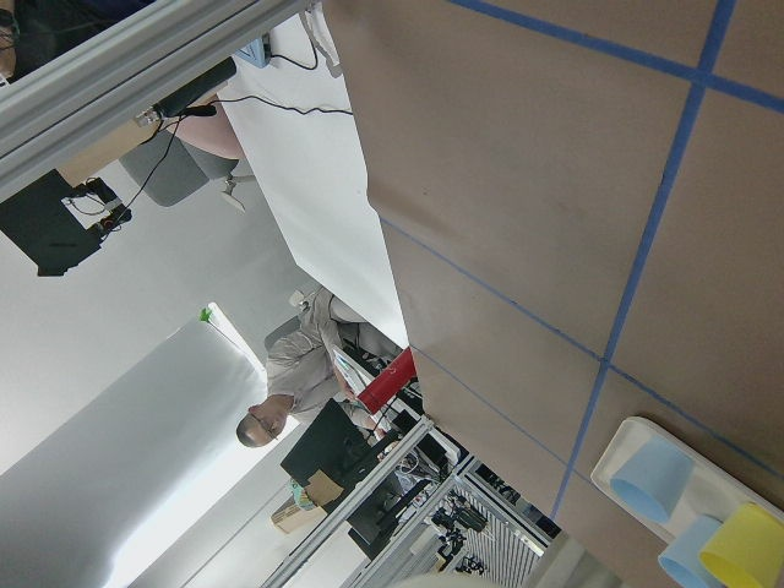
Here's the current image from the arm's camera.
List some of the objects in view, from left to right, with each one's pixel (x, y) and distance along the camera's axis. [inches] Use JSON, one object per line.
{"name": "light blue cup", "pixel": [654, 478], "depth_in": 26.1}
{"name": "light blue cup", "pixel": [680, 560], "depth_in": 27.9}
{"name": "white tray", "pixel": [711, 491], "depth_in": 28.0}
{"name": "yellow cup", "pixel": [747, 550], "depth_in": 24.3}

